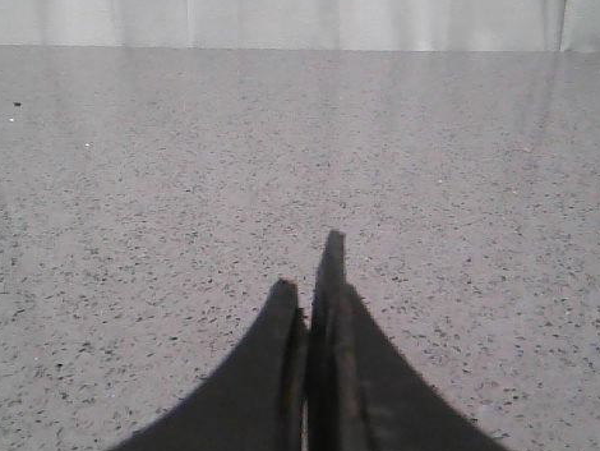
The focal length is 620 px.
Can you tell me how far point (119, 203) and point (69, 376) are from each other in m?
0.15

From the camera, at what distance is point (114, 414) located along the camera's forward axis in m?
0.23

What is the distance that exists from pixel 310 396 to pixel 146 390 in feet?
0.48

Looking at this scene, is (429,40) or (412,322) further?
(429,40)

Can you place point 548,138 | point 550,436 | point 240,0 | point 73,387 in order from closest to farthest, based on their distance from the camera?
point 550,436 < point 73,387 < point 548,138 < point 240,0

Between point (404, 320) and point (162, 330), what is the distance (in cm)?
10.1

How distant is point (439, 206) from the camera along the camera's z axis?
366 mm

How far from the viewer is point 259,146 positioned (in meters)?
0.46

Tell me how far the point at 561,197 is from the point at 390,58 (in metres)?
0.40

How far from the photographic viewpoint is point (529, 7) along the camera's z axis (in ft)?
2.35

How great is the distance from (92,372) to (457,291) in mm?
158

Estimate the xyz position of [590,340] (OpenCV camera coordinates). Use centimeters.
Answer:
(11.7, 4.6, 25.4)

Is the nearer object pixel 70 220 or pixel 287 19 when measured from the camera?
pixel 70 220

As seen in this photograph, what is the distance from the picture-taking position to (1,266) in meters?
0.32

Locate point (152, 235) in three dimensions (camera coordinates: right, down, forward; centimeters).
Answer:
(-7.9, 0.5, 34.0)

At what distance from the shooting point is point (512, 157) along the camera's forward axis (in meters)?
0.43

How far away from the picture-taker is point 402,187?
39.1cm

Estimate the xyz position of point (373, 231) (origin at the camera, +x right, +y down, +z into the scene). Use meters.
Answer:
(0.040, 0.003, 0.339)

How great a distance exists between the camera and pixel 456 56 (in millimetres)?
724

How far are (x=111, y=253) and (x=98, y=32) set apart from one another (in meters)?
0.54

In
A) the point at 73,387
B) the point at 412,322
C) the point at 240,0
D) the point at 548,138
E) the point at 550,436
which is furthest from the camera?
the point at 240,0

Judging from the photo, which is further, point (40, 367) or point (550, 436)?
point (40, 367)

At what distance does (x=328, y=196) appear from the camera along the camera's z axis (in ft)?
1.25
